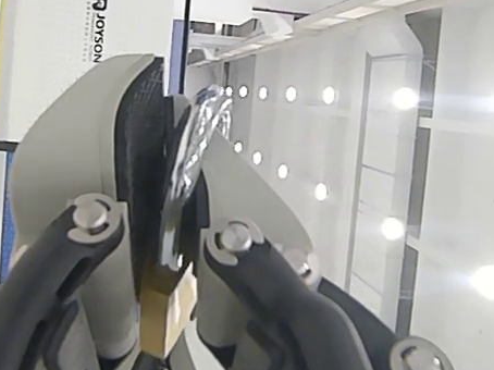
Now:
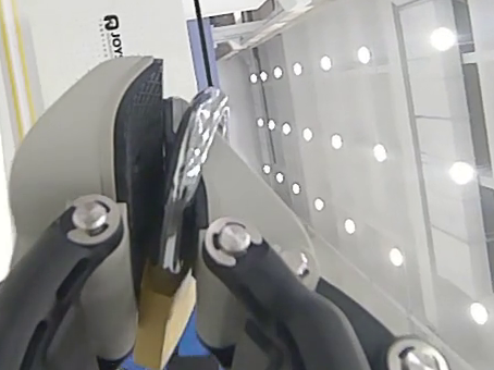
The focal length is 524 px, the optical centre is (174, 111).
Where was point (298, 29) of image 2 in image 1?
[273, 55]
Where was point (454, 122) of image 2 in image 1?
[396, 179]
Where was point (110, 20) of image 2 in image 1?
[99, 0]
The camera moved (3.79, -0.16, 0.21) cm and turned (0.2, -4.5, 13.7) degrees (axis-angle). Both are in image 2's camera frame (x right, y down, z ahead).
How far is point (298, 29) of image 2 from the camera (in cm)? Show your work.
Same point in image 1: (273, 55)
Lens distortion: small
With the camera's turn undone = (273, 55) rotated by (-0.2, 4.5, -13.7) degrees = (300, 29)
Disparity in x = 300 - 298 = 2 px, too small to triangulate
Depth by eye: about 1254.3 cm
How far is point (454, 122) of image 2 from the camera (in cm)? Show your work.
Same point in image 1: (396, 179)
Lens distortion: small
With the camera's turn undone = (396, 179) rotated by (-0.2, 4.5, -13.7) degrees = (457, 122)
Disparity in x = 457 - 454 = 3 px, too small to triangulate
Depth by eye: about 945.8 cm
